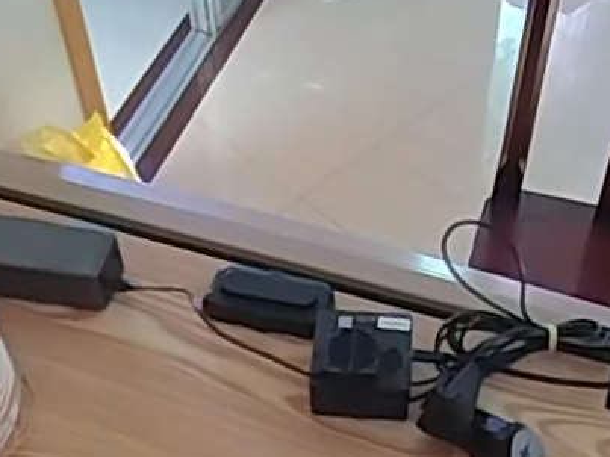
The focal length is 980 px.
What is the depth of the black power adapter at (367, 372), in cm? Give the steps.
Edges: (360, 312), (360, 419)
Physical size ≈ 8.5 cm
Size in the image = 419 - 312 = 107 px
Distance = focal length × physical size / size in the image = 980 × 8.5 / 107 = 77.9 cm
